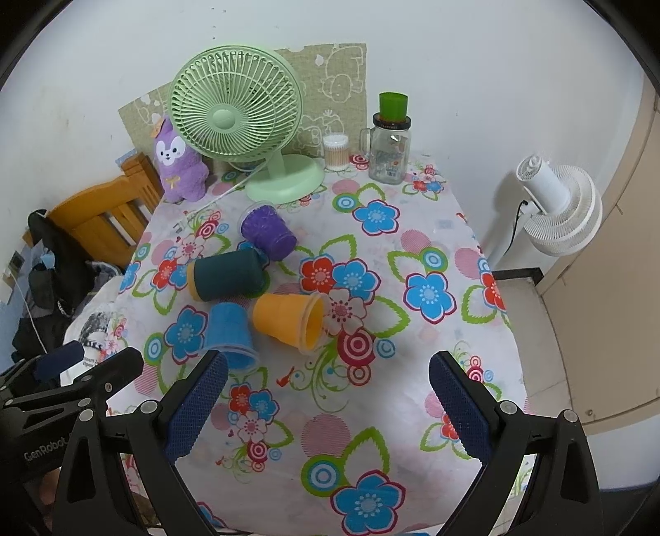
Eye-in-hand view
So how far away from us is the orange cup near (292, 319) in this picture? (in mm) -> 278 millimeters
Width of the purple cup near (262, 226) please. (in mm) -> 60 millimeters
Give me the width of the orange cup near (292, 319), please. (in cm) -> 5.9 centimeters
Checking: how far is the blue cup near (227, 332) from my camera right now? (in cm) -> 27.7 centimeters
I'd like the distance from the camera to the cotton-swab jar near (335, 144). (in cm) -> 47.3 centimeters
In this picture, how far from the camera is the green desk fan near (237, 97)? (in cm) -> 26.3 centimeters
